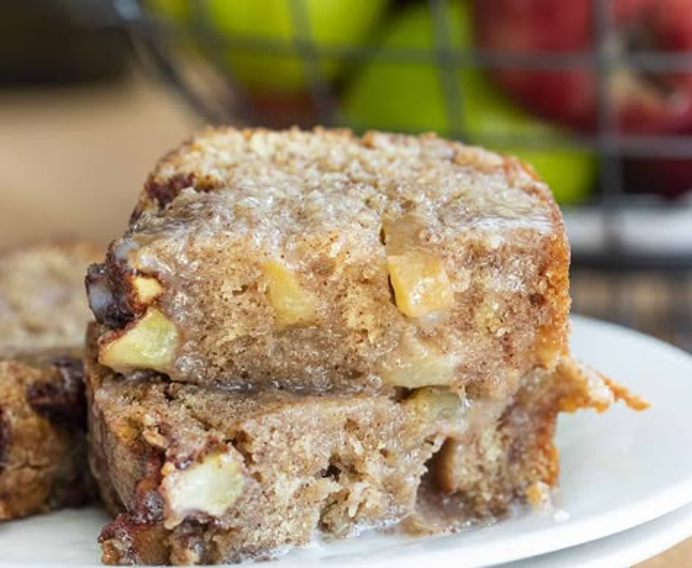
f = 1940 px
I'd like the real length of the top bread slice at <337, 265>, please. In centimetres, please.
9.7
Work out how long the bottom bread slice at <310, 460> is. In centimetres, please.
10.5
Tell me the distance from the viewpoint to the bottom bread slice at <310, 460>. In centimetres, please.
39.2
Need depth of the top bread slice at <337, 265> from the camera. In centimetres, please.
38.9
How distant is the bottom bread slice at <310, 460> from the top bread slice at <337, 265>, in centimetres?
4.0
